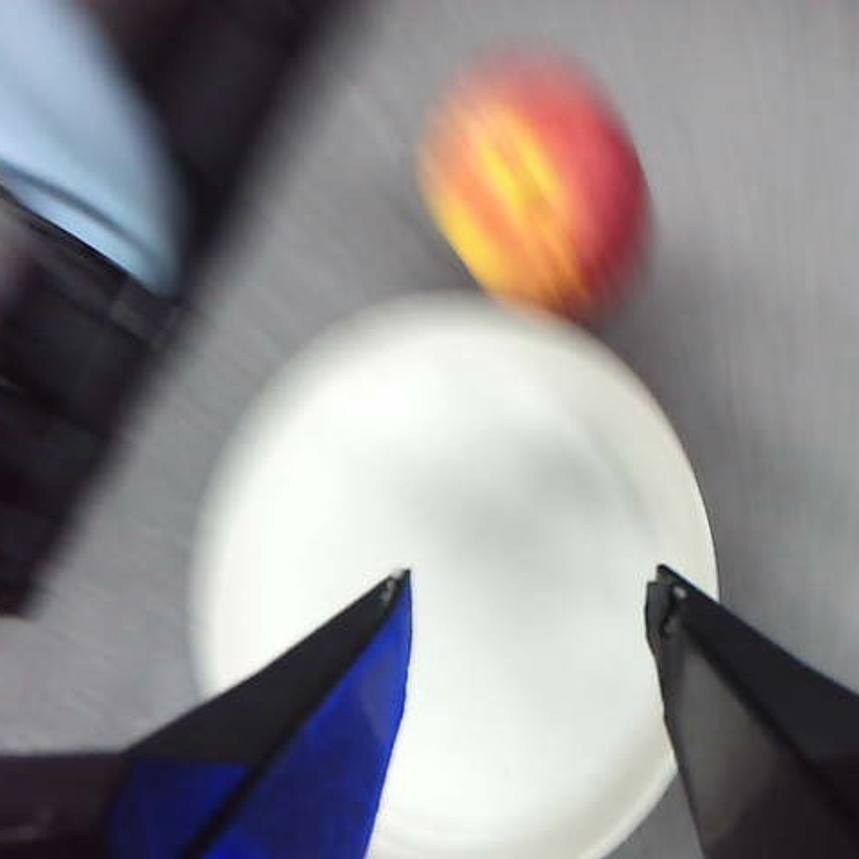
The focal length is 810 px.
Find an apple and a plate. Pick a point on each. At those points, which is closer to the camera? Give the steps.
Apple: at (535, 179), depth ≈ 25.7 cm
Plate: at (457, 539), depth ≈ 31.5 cm
Compare the depths: 25.7 < 31.5
Answer: apple
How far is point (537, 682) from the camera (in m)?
0.29
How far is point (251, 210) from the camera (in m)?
0.39
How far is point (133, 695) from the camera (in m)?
0.36
